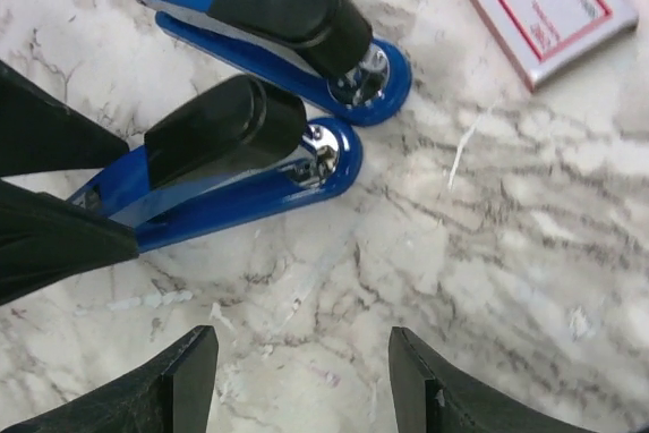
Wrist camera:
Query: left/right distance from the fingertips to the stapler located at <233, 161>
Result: left: 2.6 cm
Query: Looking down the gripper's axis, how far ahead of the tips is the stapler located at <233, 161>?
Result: around 6.0 cm
